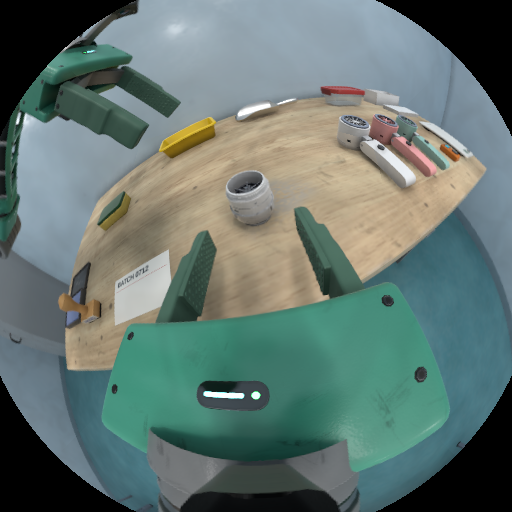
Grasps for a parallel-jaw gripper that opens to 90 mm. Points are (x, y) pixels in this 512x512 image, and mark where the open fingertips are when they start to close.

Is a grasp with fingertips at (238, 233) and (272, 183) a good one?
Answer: Yes

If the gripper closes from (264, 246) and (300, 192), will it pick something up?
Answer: No

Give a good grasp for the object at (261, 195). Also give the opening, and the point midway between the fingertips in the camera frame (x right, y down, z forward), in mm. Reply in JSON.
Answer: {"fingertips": [[222, 215], [283, 194]], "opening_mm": 72, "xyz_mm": [-4, -57, 182]}

